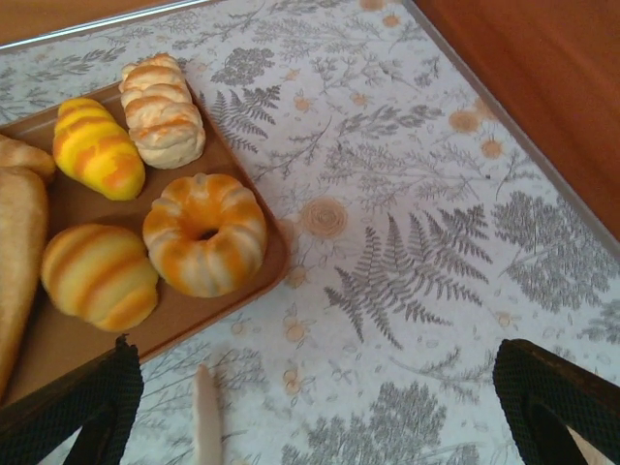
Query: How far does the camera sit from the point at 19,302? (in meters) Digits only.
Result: 0.245
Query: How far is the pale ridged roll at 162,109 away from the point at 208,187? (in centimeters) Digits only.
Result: 9.4
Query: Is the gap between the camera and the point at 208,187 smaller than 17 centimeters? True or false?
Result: false
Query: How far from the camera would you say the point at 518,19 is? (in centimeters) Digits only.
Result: 36.9
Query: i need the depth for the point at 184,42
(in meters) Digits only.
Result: 0.420
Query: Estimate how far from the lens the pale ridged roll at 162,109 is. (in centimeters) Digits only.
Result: 31.2
